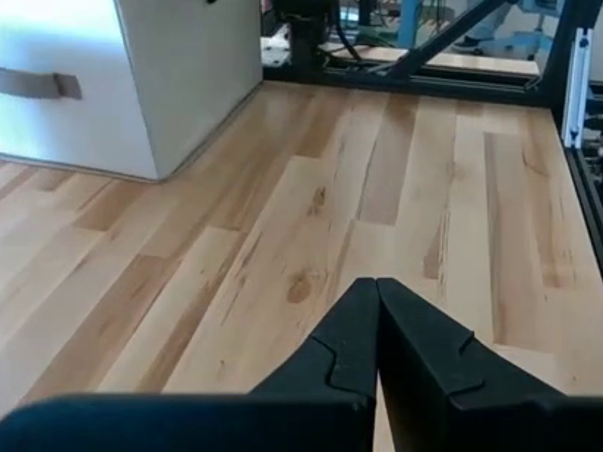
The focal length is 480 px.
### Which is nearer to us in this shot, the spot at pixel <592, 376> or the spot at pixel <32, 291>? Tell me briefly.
The spot at pixel <592, 376>, it seems.

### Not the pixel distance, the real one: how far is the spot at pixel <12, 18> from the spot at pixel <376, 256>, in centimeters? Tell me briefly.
39.4 centimetres or so.

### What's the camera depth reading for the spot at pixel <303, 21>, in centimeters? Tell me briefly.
66.8 centimetres from the camera.

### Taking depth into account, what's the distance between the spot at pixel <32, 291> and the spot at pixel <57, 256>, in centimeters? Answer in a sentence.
That's roughly 4.2 centimetres.

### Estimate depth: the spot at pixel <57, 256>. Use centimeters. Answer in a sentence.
I'd say 44.5 centimetres.

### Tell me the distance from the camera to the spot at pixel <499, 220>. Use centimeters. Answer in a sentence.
The depth is 46.2 centimetres.

